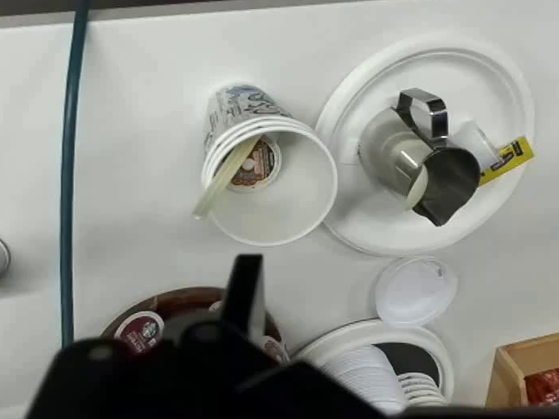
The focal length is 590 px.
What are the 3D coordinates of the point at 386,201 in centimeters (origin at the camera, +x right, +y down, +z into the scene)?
(10.4, -0.8, 56.7)

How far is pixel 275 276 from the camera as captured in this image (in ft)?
1.926

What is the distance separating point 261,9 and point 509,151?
271mm

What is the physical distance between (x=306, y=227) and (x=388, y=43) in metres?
0.191

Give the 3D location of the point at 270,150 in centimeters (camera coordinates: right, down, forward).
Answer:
(-0.6, -4.3, 43.1)

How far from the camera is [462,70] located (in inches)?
20.30

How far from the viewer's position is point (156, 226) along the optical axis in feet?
1.732

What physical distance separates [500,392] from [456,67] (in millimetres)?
433

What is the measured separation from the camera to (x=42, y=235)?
19.94 inches

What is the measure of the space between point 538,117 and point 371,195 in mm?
184

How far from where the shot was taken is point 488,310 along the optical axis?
2.269ft

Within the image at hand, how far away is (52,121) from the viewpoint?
1.509 ft

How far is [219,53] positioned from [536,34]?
0.939 feet

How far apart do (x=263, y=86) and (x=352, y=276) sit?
22.9 centimetres

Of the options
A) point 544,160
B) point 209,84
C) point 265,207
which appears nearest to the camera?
point 265,207

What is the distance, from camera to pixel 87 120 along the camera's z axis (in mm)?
468

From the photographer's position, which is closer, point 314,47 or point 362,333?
point 314,47

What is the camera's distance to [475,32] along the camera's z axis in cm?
50.7

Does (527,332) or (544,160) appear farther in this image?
(527,332)

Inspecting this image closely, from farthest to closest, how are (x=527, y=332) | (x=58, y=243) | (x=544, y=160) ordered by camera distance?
(x=527, y=332) → (x=544, y=160) → (x=58, y=243)

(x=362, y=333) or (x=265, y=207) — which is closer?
(x=265, y=207)

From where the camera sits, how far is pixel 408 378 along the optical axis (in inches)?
25.80

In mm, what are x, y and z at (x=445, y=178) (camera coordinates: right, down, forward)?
(132, -25, 462)
